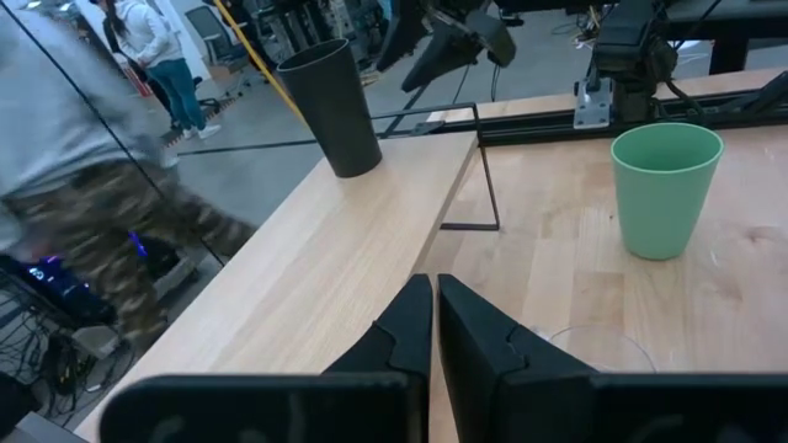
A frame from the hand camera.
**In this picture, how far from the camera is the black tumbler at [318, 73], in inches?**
About 14.7 in

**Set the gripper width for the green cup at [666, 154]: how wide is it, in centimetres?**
About 8.3 cm

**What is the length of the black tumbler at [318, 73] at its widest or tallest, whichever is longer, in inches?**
About 5.5 in

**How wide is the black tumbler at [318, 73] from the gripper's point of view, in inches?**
About 2.5 in

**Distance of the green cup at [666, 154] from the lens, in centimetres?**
About 39.3 cm

